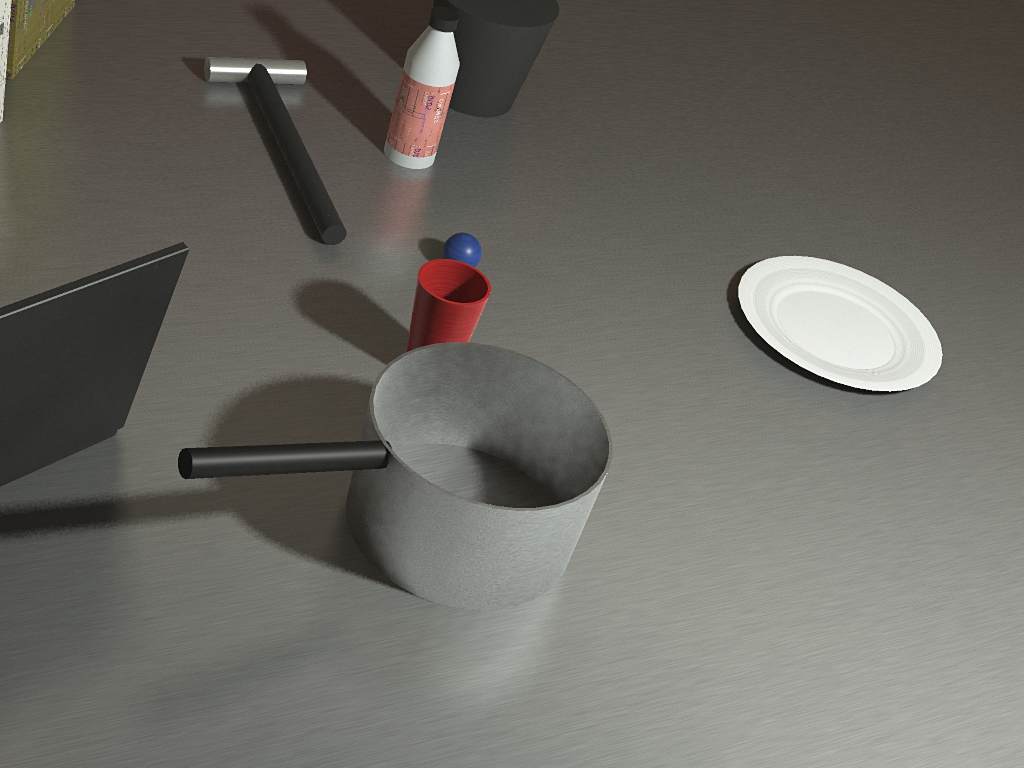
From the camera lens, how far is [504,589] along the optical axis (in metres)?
1.31

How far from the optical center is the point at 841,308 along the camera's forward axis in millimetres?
1799

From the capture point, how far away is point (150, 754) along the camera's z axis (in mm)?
1137

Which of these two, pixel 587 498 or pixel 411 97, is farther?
pixel 411 97

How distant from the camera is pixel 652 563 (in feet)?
4.64

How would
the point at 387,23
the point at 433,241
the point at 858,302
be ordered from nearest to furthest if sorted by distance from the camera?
the point at 433,241 → the point at 858,302 → the point at 387,23

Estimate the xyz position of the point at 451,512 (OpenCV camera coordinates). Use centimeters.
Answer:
(-4.6, 9.7, 125.3)

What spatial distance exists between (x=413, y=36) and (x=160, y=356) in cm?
73.0

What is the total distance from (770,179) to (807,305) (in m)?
0.26

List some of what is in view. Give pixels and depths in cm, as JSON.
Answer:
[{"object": "ball", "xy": [463, 249], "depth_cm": 164.7}, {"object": "plate", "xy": [840, 323], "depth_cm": 177.5}]

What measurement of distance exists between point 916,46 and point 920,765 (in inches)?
54.24

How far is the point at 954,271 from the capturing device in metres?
1.93

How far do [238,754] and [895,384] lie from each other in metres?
0.83

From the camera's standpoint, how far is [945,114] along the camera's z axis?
2.26m

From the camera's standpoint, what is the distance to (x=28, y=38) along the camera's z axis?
1.75m

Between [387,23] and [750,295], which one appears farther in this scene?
[387,23]

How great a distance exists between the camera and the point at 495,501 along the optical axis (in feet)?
4.65

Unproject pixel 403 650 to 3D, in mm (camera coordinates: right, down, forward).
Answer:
(-83, 204, 1268)
